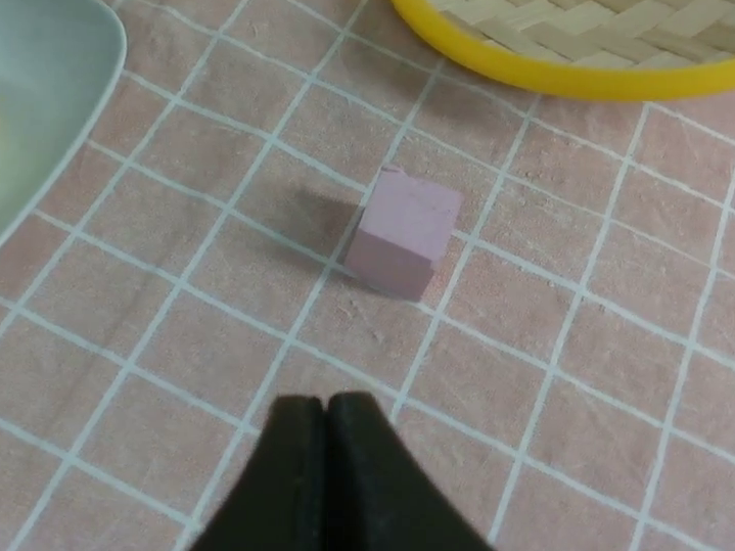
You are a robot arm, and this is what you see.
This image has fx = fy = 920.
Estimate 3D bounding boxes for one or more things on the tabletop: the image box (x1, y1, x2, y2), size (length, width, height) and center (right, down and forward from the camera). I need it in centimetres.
- pink cube: [346, 166, 462, 302]; [3.7, 3.4, 3.5]; [1.2, -1.4, 37.6] cm

